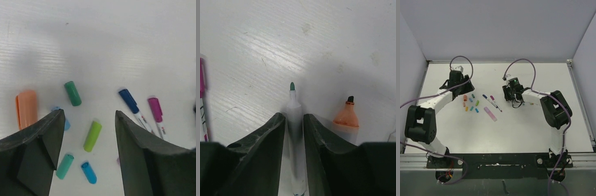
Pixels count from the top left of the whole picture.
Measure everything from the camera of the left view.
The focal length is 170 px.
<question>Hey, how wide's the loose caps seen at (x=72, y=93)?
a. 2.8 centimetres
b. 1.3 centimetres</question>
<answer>b.</answer>
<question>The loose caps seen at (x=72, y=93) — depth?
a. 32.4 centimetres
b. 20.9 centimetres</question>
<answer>b.</answer>
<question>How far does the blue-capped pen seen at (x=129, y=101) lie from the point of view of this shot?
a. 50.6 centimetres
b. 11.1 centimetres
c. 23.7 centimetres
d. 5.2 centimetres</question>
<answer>c.</answer>
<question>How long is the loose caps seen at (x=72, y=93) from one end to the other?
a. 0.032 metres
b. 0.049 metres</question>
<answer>a.</answer>
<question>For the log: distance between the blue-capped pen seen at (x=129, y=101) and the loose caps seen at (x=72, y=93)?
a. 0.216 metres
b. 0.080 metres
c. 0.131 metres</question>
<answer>b.</answer>
